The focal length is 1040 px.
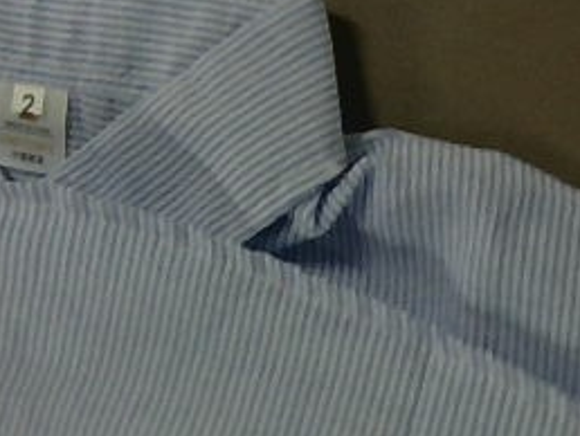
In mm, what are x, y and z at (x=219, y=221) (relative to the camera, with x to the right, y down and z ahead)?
(-19, 1, 284)

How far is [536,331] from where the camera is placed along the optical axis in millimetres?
256

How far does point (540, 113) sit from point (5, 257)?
0.15 meters

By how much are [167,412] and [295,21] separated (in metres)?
0.11

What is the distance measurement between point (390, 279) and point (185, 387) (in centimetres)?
6.1

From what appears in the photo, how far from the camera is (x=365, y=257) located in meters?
0.27

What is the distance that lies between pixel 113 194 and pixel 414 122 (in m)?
0.09

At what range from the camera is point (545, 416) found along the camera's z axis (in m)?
0.25

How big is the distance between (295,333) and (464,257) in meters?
0.05

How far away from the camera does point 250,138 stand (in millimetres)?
281

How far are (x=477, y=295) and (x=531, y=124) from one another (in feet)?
0.15

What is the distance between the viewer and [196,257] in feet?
0.91

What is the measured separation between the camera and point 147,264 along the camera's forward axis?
0.28 metres

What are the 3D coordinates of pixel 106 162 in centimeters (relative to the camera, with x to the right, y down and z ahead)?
(-4.9, -1.5, 29.7)

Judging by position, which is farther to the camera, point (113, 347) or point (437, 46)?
point (113, 347)

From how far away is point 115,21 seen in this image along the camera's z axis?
29.4cm

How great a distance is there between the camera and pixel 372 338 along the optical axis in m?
0.26

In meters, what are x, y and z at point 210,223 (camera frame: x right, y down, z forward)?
(-0.021, 0.002, 0.285)

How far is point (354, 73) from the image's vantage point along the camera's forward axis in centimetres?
27.1
